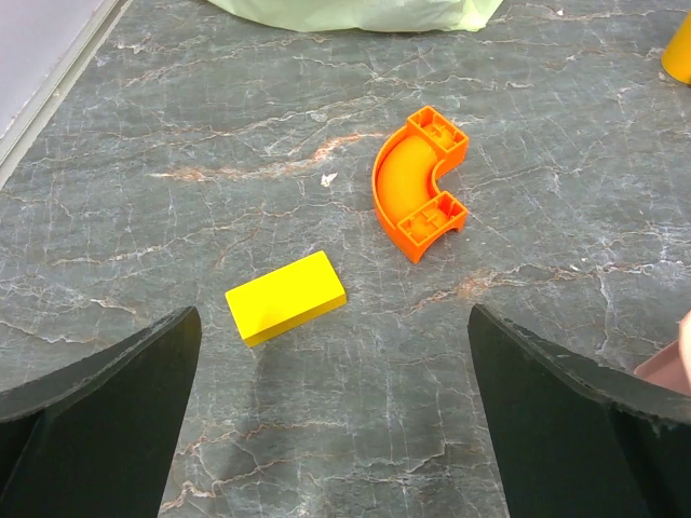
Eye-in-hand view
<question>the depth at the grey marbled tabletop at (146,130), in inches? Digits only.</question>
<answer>11.0</answer>
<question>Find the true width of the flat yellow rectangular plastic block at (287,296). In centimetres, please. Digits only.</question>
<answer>2.7</answer>
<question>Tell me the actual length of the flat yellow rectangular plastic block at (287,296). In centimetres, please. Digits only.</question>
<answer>5.0</answer>
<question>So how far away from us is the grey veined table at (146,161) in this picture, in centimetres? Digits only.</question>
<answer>26.9</answer>
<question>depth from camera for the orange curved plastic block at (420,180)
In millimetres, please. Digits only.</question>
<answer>241</answer>
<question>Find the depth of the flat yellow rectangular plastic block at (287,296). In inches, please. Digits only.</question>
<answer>8.3</answer>
